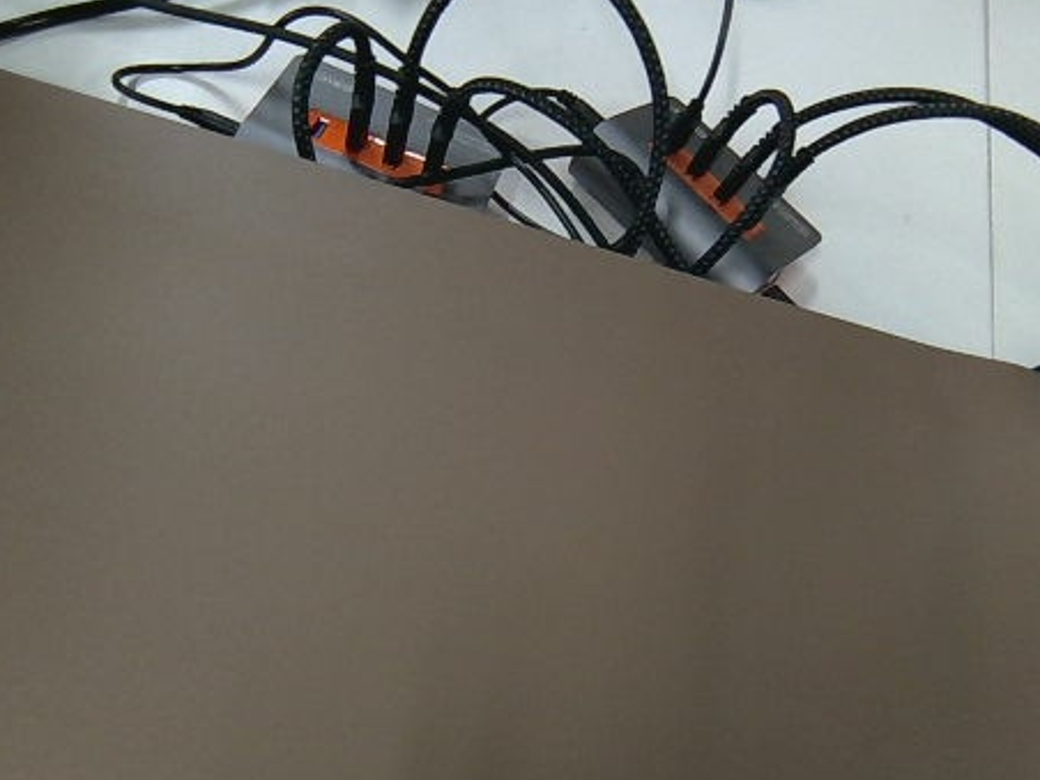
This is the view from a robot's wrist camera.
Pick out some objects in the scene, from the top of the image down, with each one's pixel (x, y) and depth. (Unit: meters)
1. black braided cable: [364, 77], 0.394 m
2. black braided cable: [544, 102], 0.400 m
3. black braided cable: [746, 106], 0.438 m
4. black braided cable: [781, 139], 0.402 m

